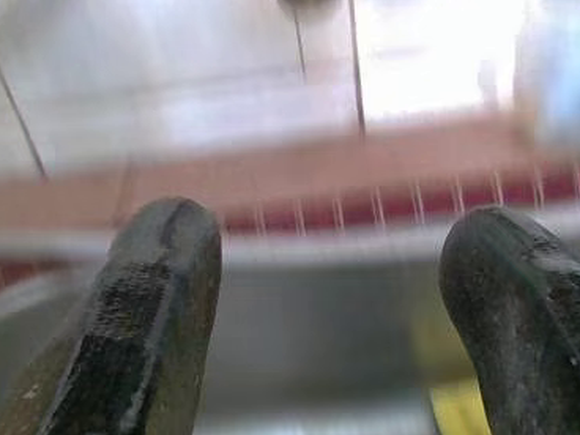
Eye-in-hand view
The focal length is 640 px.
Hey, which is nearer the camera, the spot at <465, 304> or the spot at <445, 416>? The spot at <465, 304> is nearer the lens.
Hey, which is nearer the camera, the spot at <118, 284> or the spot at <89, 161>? The spot at <118, 284> is nearer the lens.
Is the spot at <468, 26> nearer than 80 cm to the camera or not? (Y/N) Y
